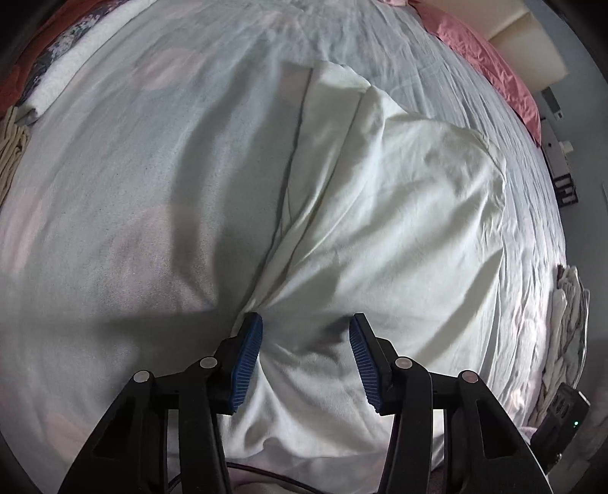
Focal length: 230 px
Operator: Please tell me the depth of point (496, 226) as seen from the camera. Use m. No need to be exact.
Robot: 0.20 m
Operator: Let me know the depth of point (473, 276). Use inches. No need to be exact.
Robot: 7 in
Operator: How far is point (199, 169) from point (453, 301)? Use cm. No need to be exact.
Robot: 22 cm
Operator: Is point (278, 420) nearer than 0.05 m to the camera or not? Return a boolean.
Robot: false
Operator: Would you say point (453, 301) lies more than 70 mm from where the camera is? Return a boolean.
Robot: true
